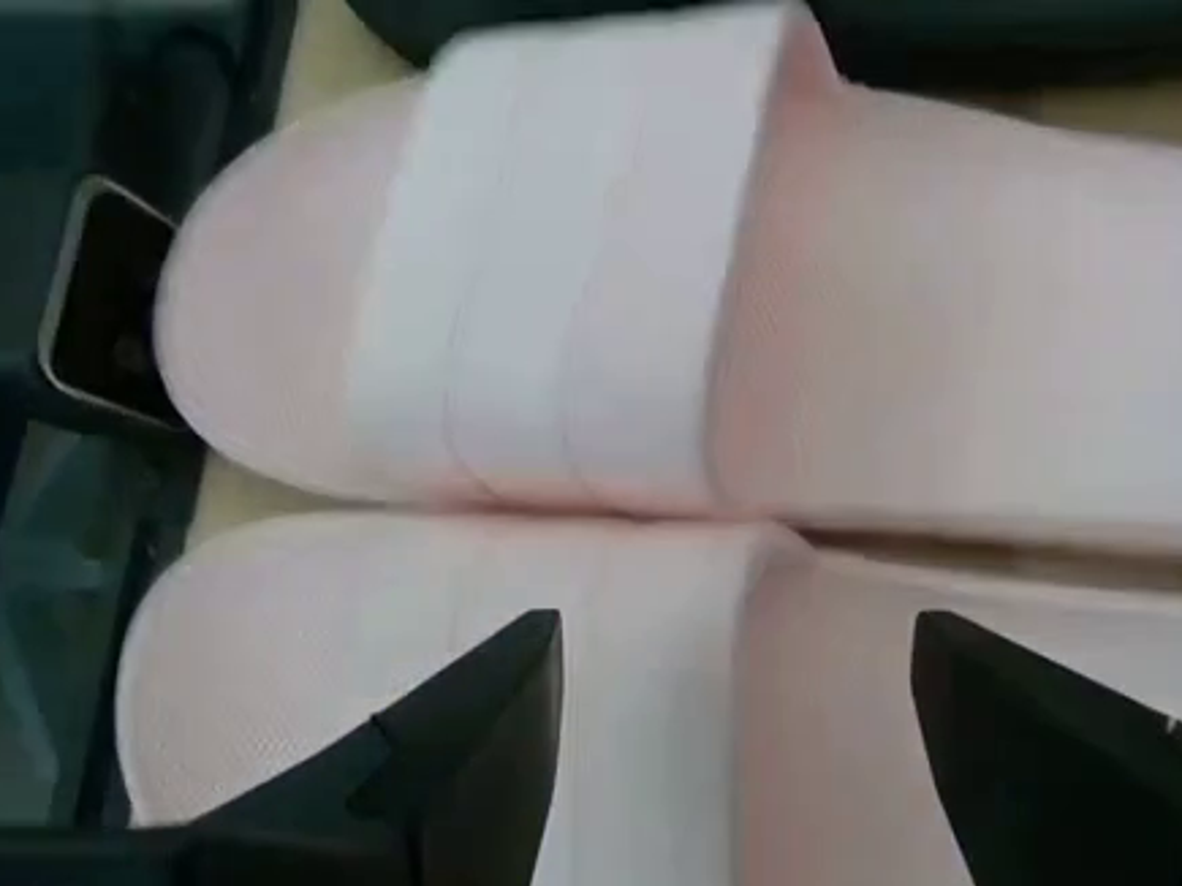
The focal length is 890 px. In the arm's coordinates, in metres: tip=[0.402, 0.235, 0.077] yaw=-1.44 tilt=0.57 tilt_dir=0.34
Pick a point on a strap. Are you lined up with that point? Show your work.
Strap: at (542, 313)
Going straight down, the gripper lands at: (742, 654)
Offset right in the picture ≈ -0.033 m
Offset up in the picture ≈ 0.058 m
Picture right, in the arm's axes = (cos(yaw), sin(yaw)) = (cos(-1.44), sin(-1.44)) = (0.130, -0.991)
Picture up, in the arm's axes = (-sin(yaw), cos(yaw)) = (0.991, 0.130)
Move = offset right · picture right + offset up · picture up = -0.033 · (0.130, -0.991) + 0.058 · (0.991, 0.130) = (0.053, 0.040) m
Target = tip + move = (0.402, 0.235) + (0.053, 0.040) = (0.455, 0.275) m
Length of the move = √(0.053² + 0.040²) = 0.066 m
Lined up (within 0.02 m)? 0.066 ≥ 0.02, so no
